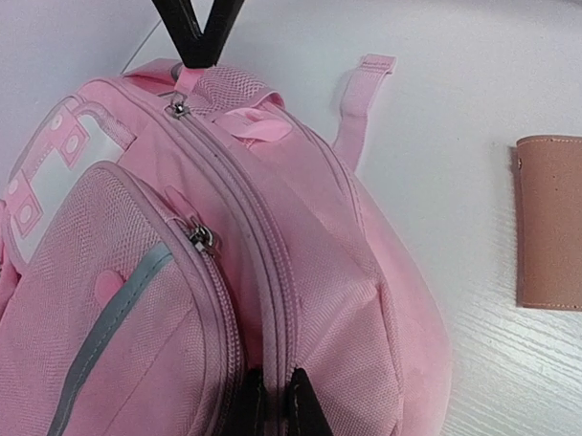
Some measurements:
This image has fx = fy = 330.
1. camera to the small brown leather-like case at 556,220 distance pls
about 0.142 m
2. The spot at pixel 485,417 closer than the spot at pixel 432,176? Yes or no?
yes
3. How far is the spot at pixel 62,59 from me, looking through this camera?
about 0.377 m
4. please estimate depth for the spot at pixel 127,250
about 0.119 m
5. Report the depth value at the spot at pixel 215,60.
about 0.134 m
6. What's the spatial distance between the spot at pixel 134,204 and the small brown leather-like case at 556,220?
about 0.217 m
7. What distance separates the spot at pixel 44,368 from the camera?
about 0.119 m
